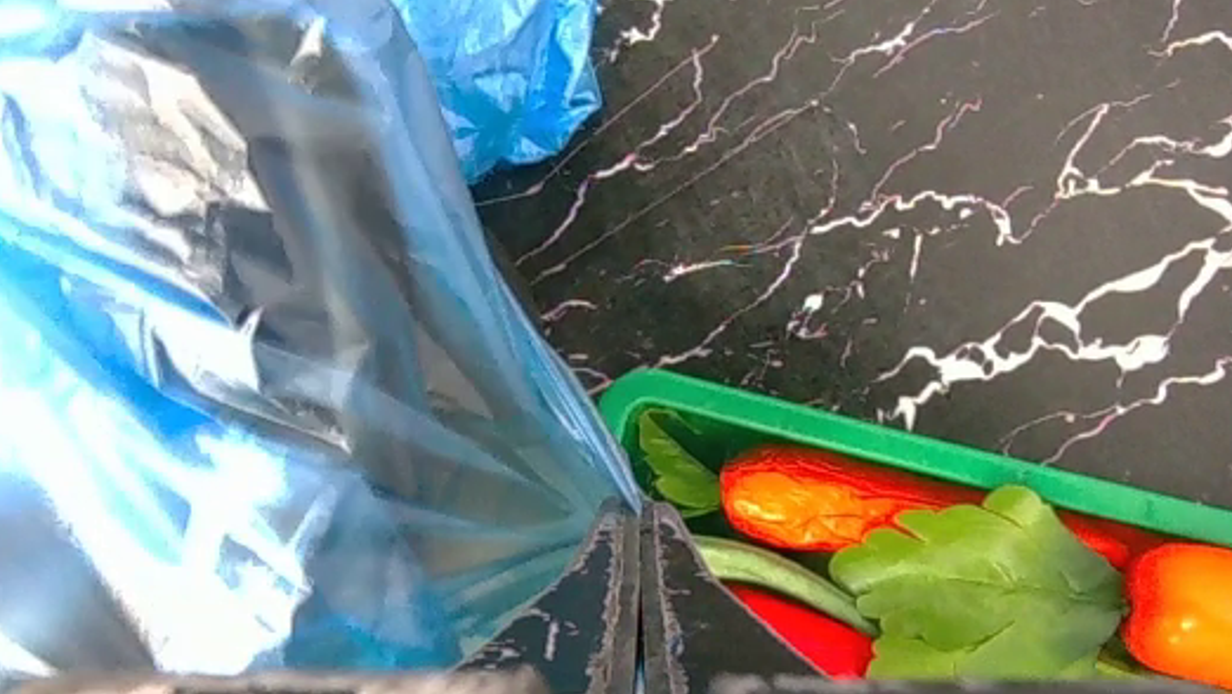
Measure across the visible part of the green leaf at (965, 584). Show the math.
Actual size ≈ 9.0 cm
Edge pixels: (849, 590), (1120, 578)
Size in the image = √((1120 - 849)² + (590 - 578)²) = 271 px
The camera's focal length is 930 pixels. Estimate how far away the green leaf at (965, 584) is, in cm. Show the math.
Distance from the camera = focal length · actual size / size in the image = 930 · 9.0 / 271 = 30.9 cm
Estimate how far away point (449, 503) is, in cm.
14.7
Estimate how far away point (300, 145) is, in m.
0.138
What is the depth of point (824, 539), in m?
0.323
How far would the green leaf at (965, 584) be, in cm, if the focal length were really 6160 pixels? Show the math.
Distance from the camera = focal length · actual size / size in the image = 6160 · 9.0 / 271 = 204.6 cm
